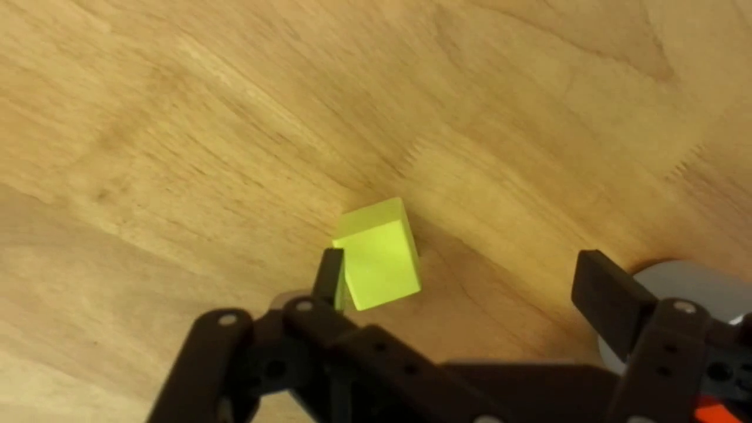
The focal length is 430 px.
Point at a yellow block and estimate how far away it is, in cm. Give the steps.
Location: (382, 258)
Edge pixels: (362, 208), (392, 301)
Apparent span = sqrt((392 - 362)^2 + (301 - 208)^2) = 98 px
Physical span: about 4.1 cm
Depth = focal length * physical span / apparent span = 430 * 4.1 / 98 = 18.0 cm
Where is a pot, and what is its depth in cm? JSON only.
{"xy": [688, 282], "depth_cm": 20.4}
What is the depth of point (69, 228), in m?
0.178
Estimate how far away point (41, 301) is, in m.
0.187
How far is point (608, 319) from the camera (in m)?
0.136
